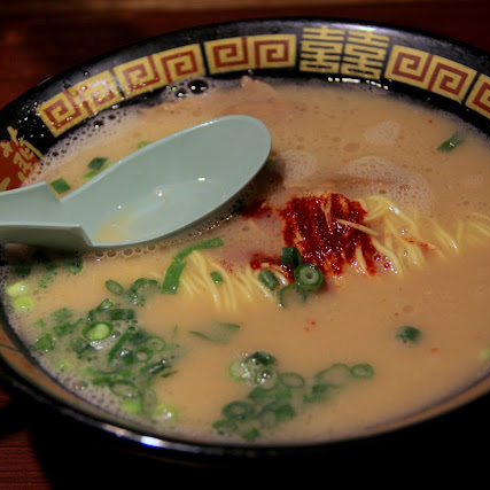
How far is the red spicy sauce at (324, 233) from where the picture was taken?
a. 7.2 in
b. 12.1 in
b
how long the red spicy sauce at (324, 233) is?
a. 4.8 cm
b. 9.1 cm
a
